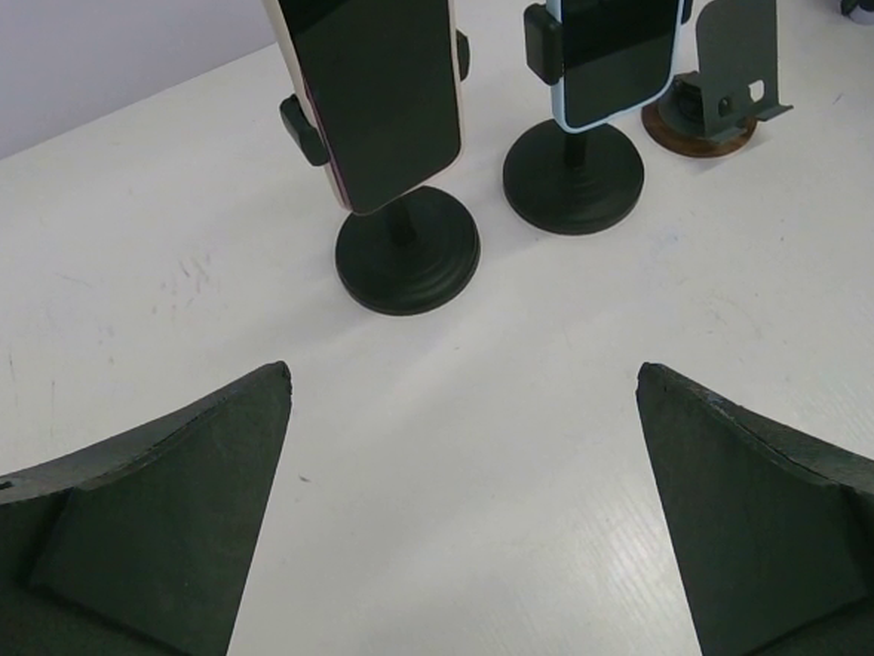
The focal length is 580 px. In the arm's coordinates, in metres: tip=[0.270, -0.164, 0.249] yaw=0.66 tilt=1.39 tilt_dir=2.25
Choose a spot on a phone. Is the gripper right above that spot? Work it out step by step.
Phone: at (358, 11)
Where the gripper would land: (507, 522)
Error right in the picture ≈ -0.040 m
Error up in the picture ≈ 0.149 m
Picture right, in the arm's axes = (cos(yaw), sin(yaw)) = (cos(0.66), sin(0.66)) = (0.790, 0.613)
Picture up, in the arm's axes = (-sin(yaw), cos(yaw)) = (-0.613, 0.790)
Move = error right * picture right + error up * picture up = -0.040 * (0.790, 0.613) + 0.149 * (-0.613, 0.790) = (-0.123, 0.093) m
New position = tip + move = (0.270, -0.164) + (-0.123, 0.093) = (0.147, -0.071) m
Distance to move = sqrt((-0.123)^2 + 0.093^2) = 0.154 m
Lined up (within 0.02 m)? 0.154 >= 0.02, so no
